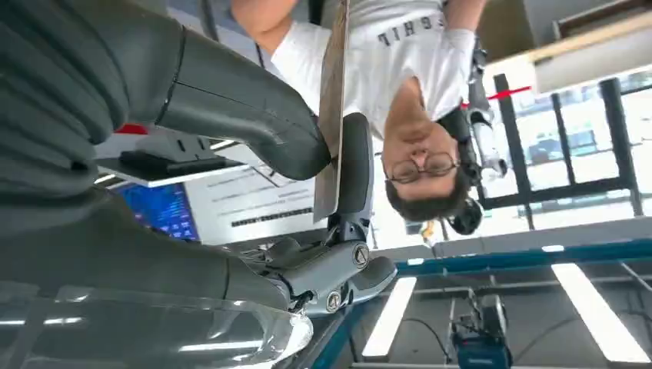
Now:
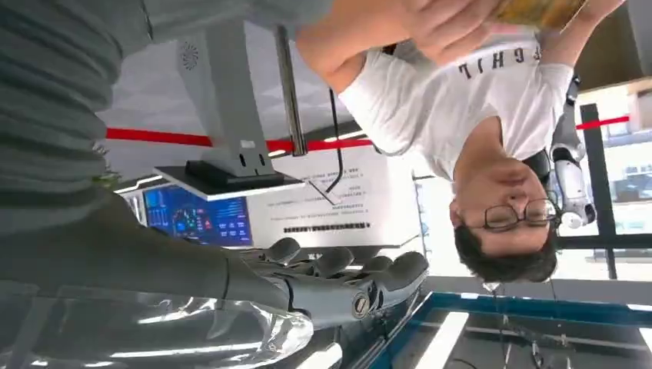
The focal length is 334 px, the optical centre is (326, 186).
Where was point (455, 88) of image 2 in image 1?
[377, 54]
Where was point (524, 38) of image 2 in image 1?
[429, 7]
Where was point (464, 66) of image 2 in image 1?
[383, 35]
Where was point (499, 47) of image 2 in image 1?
[408, 16]
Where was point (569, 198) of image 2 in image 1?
[486, 156]
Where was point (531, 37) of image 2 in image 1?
[434, 6]
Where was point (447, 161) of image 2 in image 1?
[378, 122]
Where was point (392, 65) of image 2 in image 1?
[317, 35]
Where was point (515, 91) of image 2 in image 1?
[427, 55]
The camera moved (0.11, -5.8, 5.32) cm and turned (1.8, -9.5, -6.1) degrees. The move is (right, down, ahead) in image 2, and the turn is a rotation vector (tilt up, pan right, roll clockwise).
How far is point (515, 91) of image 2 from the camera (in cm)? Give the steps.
In image 1: (427, 55)
Lens distortion: small
With the camera's turn undone = (427, 55) rotated by (-1.8, 9.5, 6.1) degrees = (504, 73)
Disparity in y = 73 - 91 = -18 px
Pixels from centre = 73 - 186 = -113 px
Depth = (focal length * move down - pixels from centre * move ahead) / disparity = (334 * (-5.8) - (-113) * 5.32) / (-18) = (-1937.2 - (-601.16)) / (-18) = -1336.04 / (-18) = 74.2 cm
